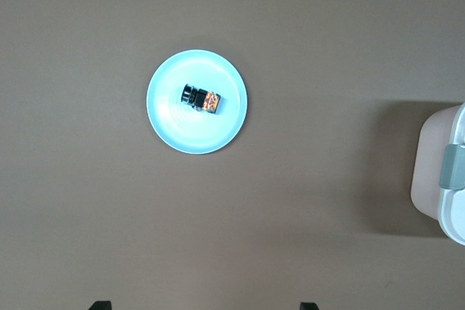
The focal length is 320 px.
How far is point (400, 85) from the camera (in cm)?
57.8
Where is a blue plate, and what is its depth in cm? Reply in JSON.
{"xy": [191, 131], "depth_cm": 60.2}
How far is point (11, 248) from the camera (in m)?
0.665
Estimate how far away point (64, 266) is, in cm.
66.7
